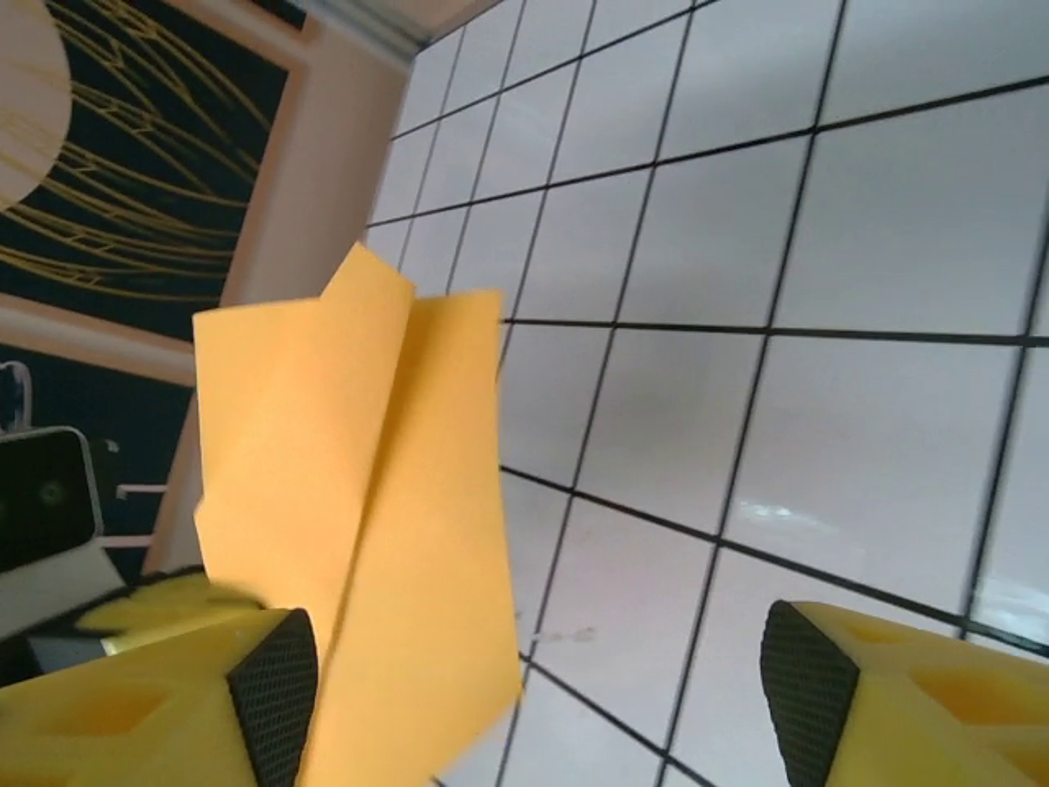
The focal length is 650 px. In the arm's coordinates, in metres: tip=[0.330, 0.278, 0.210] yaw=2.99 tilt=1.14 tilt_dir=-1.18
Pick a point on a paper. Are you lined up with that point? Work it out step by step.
Paper: at (377, 492)
Where the gripper would land, going straight down: (988, 662)
Error right in the picture ≈ -0.063 m
Error up in the picture ≈ 0.038 m
Picture right, in the arm's axes = (cos(yaw), sin(yaw)) = (cos(2.99), sin(2.99)) = (-0.989, 0.151)
Picture up, in the arm's axes = (-sin(yaw), cos(yaw)) = (-0.151, -0.989)
Move = error right × picture right + error up × picture up = -0.063 × (-0.989, 0.151) + 0.038 × (-0.151, -0.989) = (0.057, -0.047) m
New position = tip + move = (0.330, 0.278) + (0.057, -0.047) = (0.387, 0.231) m
Length of the move = √(0.057² + (-0.047)²) = 0.074 m
Lined up (within 0.02 m)? 0.074 ≥ 0.02, so no
